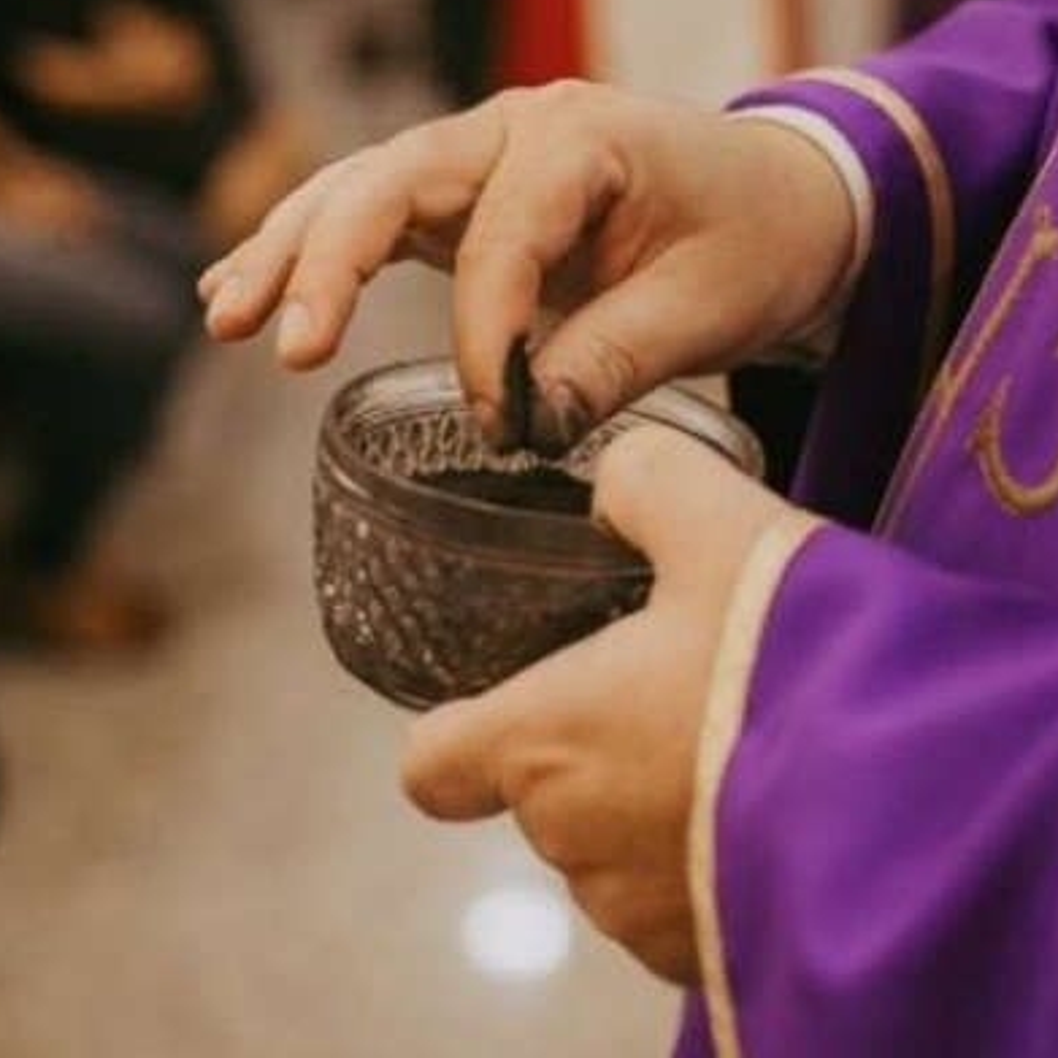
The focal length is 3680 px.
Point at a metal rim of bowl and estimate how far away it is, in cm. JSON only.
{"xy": [488, 515], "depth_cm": 89.8}
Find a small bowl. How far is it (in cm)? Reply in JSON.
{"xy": [461, 550], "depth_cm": 90.4}
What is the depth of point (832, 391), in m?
1.110
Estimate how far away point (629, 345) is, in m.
0.964
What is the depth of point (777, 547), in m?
0.846
